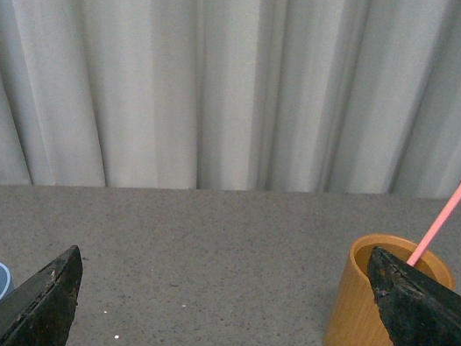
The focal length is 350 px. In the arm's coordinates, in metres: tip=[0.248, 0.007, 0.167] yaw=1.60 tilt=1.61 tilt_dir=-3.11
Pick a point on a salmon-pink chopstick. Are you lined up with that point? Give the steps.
Salmon-pink chopstick: at (441, 222)
Going straight down, the gripper lands: below the picture
Gap right in the picture ≈ 0.199 m
Gap up in the picture ≈ 0.161 m
Picture right, in the arm's axes = (cos(yaw), sin(yaw)) = (cos(1.60), sin(1.60)) = (-0.029, 1.000)
Picture up, in the arm's axes = (-sin(yaw), cos(yaw)) = (-1.000, -0.029)
Move = gap right × picture right + gap up × picture up = 0.199 × (-0.029, 1.000) + 0.161 × (-1.000, -0.029) = (-0.167, 0.194) m
Target = tip + move = (0.248, 0.007) + (-0.167, 0.194) = (0.081, 0.201) m
Length of the move = √((-0.167)² + 0.194²) = 0.256 m
Lined up (within 0.02 m)? 0.256 ≥ 0.02, so no
